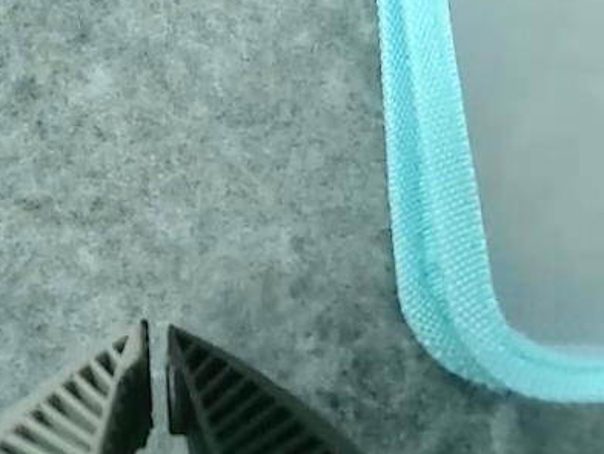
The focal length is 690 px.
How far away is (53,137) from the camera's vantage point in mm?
158

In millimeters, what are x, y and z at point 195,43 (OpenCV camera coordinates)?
(-26, -44, 167)

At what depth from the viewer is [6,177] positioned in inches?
6.08

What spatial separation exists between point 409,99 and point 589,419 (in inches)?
3.13

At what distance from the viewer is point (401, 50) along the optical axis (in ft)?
0.559

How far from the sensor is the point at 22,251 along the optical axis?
0.150 metres

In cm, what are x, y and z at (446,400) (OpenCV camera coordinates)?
(3.0, 3.6, 14.8)

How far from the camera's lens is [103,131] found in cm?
15.9

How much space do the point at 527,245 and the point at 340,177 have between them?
4.3 centimetres

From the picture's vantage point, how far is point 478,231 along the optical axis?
6.23 inches

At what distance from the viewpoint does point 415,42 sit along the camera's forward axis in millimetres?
169

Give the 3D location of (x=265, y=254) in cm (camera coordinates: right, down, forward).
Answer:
(-0.8, 0.6, 15.4)

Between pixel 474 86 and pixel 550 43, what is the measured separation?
22 millimetres

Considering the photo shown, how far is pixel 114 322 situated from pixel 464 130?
91mm

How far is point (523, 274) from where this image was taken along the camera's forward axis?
156 mm

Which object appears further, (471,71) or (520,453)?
(471,71)

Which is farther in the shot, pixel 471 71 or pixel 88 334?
pixel 471 71

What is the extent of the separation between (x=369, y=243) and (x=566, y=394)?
51 mm

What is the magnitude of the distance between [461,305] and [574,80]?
61 millimetres

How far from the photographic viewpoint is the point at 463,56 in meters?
0.170
